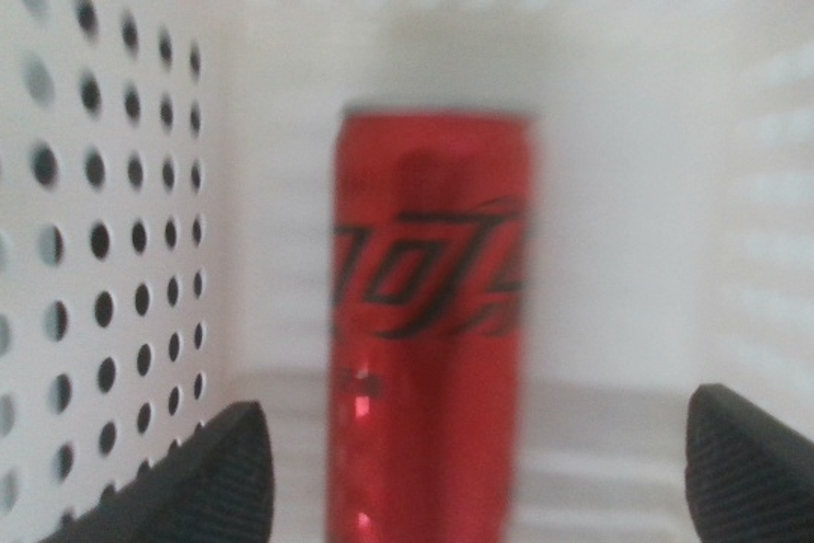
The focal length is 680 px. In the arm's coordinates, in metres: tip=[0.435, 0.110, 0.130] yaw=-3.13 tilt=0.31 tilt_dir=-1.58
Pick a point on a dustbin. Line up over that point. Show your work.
Dustbin: pixel (71, 227)
Going straight down, the gripper lands at: (475, 346)
Error right in the image ≈ -0.087 m
Error up in the image ≈ 0.042 m
Image right, in the arm's axes = (cos(yaw), sin(yaw)) = (cos(-3.13), sin(-3.13)) = (-1.000, -0.012)
Image up, in the arm's axes = (-sin(yaw), cos(yaw)) = (0.012, -1.000)
Move = error right × image right + error up × image up = -0.087 × (-1.000, -0.012) + 0.042 × (0.012, -1.000) = (0.088, -0.041) m
Target = tip + move = (0.435, 0.110) + (0.088, -0.041) = (0.523, 0.069) m
Distance to move = √(0.088² + (-0.041)²) = 0.097 m
Lined up to begin with (within 0.02 m)? 0.097 ≥ 0.02, so no
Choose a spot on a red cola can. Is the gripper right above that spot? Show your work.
Red cola can: pixel (425, 326)
Going straight down, the gripper lands at: (475, 346)
Error right in the image ≈ -0.014 m
Error up in the image ≈ 0.013 m
Image right, in the arm's axes = (cos(yaw), sin(yaw)) = (cos(-3.13), sin(-3.13)) = (-1.000, -0.012)
Image up, in the arm's axes = (-sin(yaw), cos(yaw)) = (0.012, -1.000)
Move = error right × image right + error up × image up = -0.014 × (-1.000, -0.012) + 0.013 × (0.012, -1.000) = (0.014, -0.013) m
Target = tip + move = (0.435, 0.110) + (0.014, -0.013) = (0.449, 0.097) m
Distance to move = √(0.014² + (-0.013)²) = 0.019 m
Lined up (within 0.02 m)? 0.019 < 0.02, so yes
